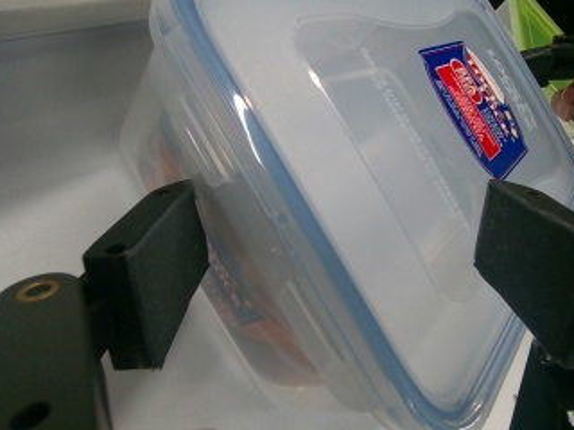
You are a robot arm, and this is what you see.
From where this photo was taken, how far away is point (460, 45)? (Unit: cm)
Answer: Point (460, 45) sits about 16.5 cm away.
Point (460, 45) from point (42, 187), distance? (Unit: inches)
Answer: It comes to 6.6 in.
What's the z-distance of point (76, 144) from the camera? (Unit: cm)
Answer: 12.8 cm.
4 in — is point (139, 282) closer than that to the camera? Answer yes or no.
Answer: Yes.
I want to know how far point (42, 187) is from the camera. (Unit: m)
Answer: It's about 0.118 m away.
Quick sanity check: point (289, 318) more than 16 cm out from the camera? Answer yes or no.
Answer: No.
